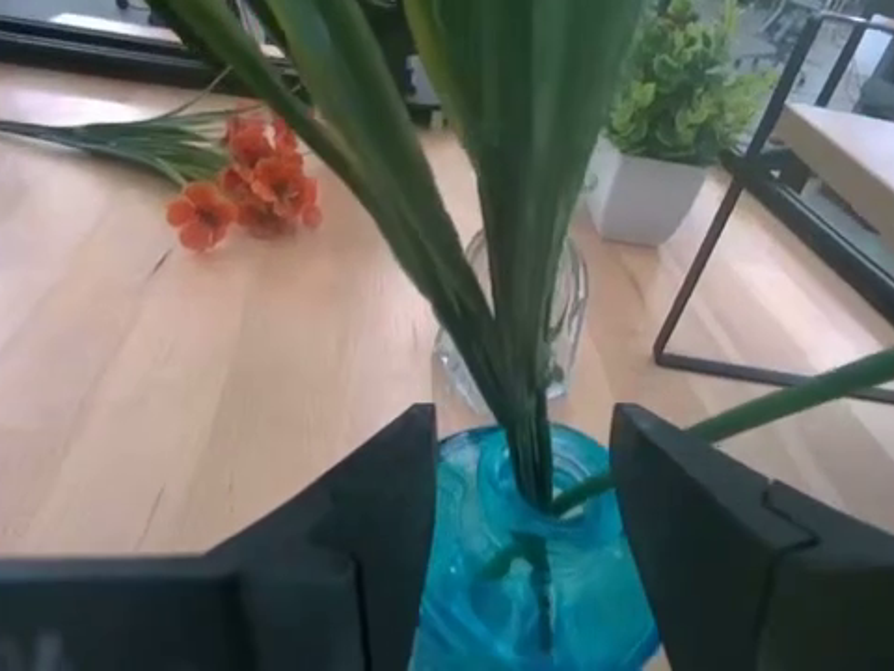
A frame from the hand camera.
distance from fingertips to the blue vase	46 millimetres
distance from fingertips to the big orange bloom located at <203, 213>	291 millimetres
